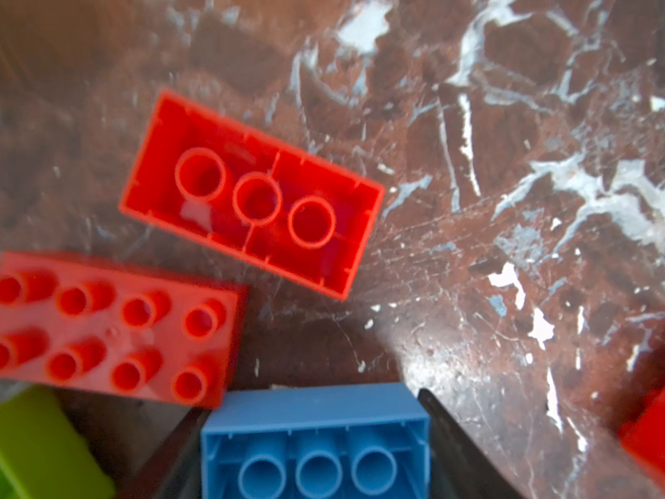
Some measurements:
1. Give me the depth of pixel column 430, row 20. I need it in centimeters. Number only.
10.3
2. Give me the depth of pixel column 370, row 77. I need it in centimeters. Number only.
10.1
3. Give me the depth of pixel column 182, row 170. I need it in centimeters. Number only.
7.3
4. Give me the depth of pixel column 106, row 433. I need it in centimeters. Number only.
9.3
